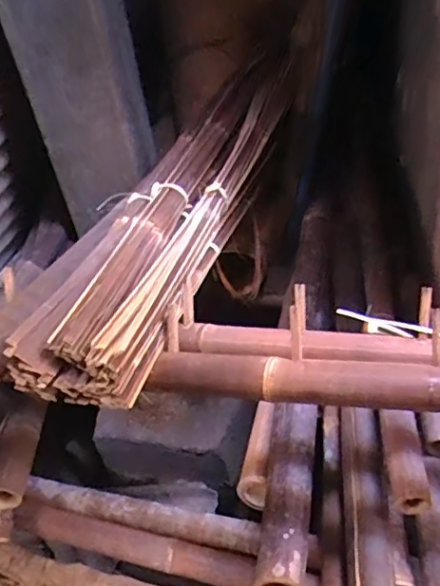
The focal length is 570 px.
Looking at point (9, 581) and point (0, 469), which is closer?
point (0, 469)

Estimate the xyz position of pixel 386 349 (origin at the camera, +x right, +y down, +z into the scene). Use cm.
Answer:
(24.8, 8.5, 83.4)

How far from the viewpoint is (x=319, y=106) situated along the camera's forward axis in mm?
1406

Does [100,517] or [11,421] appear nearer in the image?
[11,421]

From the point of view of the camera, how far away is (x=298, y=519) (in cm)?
102.2

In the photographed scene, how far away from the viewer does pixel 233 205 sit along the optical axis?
1.181 m

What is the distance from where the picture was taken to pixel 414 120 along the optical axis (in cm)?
128.4

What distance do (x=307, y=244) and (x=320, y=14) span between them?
0.543m

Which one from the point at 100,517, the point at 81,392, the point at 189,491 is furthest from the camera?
the point at 189,491

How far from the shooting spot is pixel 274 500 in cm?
103.4

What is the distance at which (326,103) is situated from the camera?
1412 mm

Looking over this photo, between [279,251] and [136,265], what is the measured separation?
92.4 cm

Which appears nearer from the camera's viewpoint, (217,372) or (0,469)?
(217,372)

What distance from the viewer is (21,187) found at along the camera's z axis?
5.045ft

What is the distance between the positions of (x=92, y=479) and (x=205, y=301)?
1151 millimetres

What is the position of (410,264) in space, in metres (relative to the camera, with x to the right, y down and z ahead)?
(0.454, -0.068, 1.336)

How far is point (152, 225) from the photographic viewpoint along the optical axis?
3.171ft

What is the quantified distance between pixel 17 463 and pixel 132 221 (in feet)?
1.771

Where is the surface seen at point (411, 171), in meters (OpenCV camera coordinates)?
(0.467, -0.295, 1.361)

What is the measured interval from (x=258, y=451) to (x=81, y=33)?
947 mm

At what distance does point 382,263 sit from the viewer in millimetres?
1356

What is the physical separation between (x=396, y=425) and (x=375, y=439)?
0.159 feet

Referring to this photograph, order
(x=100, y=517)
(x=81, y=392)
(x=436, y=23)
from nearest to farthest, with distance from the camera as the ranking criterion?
(x=81, y=392) < (x=436, y=23) < (x=100, y=517)
